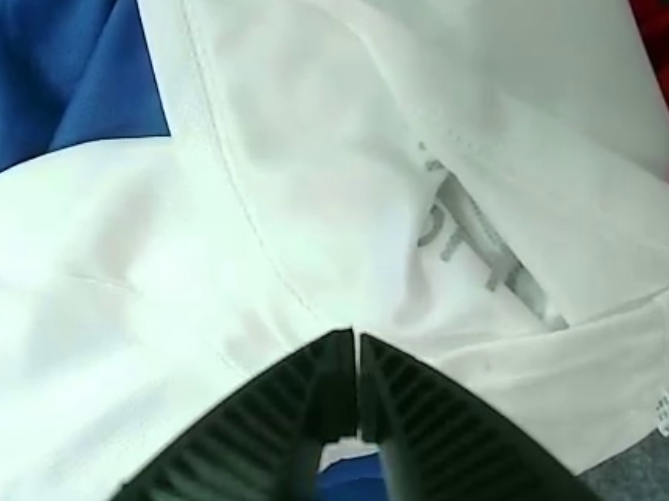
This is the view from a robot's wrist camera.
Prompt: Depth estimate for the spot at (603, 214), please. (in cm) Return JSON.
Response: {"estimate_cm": 16.7}

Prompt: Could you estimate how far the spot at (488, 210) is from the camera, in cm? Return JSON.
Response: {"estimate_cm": 17.3}

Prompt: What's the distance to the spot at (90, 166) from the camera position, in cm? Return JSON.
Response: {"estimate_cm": 20.3}

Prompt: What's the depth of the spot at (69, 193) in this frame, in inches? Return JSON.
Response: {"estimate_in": 8.0}

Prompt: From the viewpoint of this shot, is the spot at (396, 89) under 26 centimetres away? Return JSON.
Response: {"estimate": true}

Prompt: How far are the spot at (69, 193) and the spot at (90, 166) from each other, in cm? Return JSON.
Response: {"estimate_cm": 1.0}

